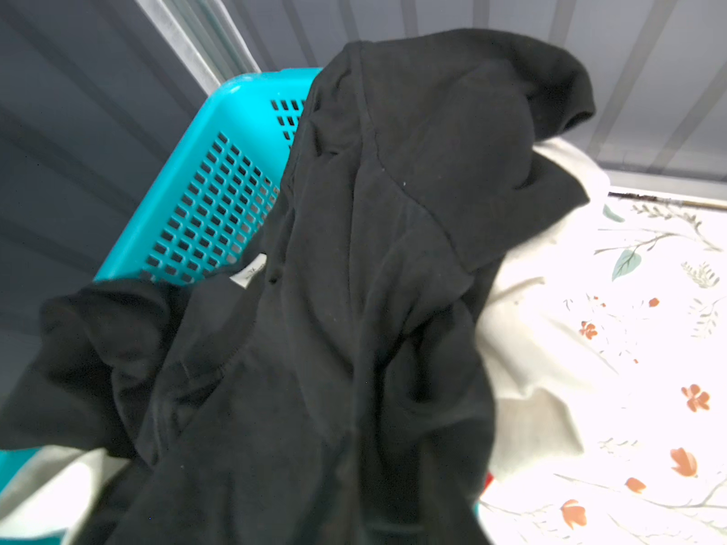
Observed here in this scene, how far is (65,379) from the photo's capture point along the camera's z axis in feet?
0.674

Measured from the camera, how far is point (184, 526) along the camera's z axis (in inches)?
6.04

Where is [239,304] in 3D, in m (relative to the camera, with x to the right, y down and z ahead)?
(-0.084, 0.020, 0.218)

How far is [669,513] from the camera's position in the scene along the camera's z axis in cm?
16.8

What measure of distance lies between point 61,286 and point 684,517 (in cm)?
47.2

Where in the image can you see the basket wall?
(216, 189)

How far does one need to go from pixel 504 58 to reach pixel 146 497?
0.916 ft

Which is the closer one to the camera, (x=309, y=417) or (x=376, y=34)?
(x=309, y=417)

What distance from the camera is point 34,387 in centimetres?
20.0

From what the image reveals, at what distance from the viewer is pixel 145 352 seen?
0.219 meters

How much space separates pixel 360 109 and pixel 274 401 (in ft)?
0.539

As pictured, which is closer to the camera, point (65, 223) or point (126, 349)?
point (126, 349)

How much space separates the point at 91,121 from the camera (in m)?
0.272

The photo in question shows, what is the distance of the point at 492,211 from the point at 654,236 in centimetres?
21.6

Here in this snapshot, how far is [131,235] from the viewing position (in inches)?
9.23

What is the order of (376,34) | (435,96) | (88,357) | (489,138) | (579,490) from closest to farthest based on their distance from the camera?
(489,138) < (435,96) < (579,490) < (88,357) < (376,34)

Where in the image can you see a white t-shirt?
(532,330)

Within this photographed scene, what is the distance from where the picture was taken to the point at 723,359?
0.612ft

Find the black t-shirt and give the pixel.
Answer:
(377,283)

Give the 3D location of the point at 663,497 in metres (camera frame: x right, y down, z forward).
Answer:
(0.184, 0.128, 0.171)
